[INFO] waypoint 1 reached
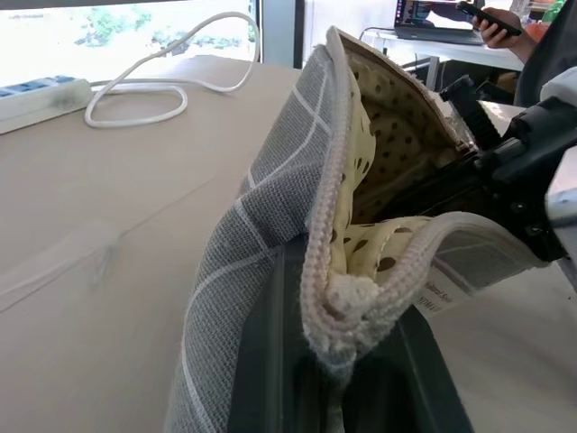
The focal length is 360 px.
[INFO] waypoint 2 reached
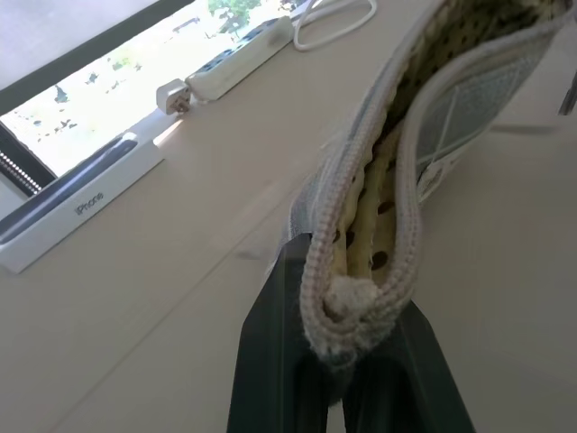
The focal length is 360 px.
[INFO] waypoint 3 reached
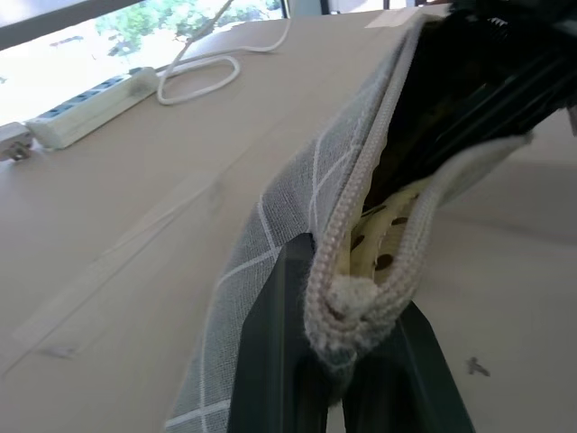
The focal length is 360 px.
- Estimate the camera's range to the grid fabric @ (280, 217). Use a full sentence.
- Looking through the camera, the grid fabric @ (280, 217) is about 11.1 cm away.
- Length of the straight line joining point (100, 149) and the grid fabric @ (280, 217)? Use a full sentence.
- distance from point (100, 149) to the grid fabric @ (280, 217) is roughly 36.5 cm
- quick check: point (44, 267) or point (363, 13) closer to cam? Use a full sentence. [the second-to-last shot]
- Out of point (44, 267) and point (363, 13), closest to the camera is point (44, 267).
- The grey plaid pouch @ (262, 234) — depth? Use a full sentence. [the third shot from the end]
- The grey plaid pouch @ (262, 234) is at a depth of 9.4 cm.
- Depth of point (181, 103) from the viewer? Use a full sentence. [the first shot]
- The estimated depth of point (181, 103) from the camera is 47.1 cm.
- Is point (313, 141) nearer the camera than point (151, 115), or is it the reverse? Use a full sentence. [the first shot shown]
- Of point (313, 141) and point (151, 115), the one in front from the camera's view is point (313, 141).
